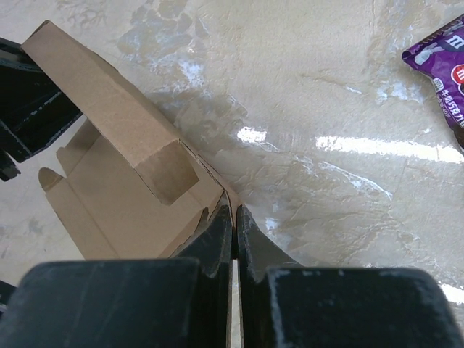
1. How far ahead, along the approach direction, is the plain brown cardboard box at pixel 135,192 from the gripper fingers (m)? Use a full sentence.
Along the tool axis, the plain brown cardboard box at pixel 135,192 sits beyond the tool tip by 0.055 m.
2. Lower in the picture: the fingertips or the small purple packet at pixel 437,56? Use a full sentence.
The fingertips are lower in the picture.
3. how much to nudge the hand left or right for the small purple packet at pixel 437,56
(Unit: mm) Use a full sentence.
To be in line with the small purple packet at pixel 437,56, the fingertips should slide 116 mm right.
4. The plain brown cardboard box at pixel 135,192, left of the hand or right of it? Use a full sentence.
In this image, the plain brown cardboard box at pixel 135,192 sits on the gripper's left.
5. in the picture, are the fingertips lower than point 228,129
Yes.
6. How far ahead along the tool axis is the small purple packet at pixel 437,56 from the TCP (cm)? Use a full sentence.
The small purple packet at pixel 437,56 lies ahead of the gripper tips, along the gripper axis, by 7.6 cm.
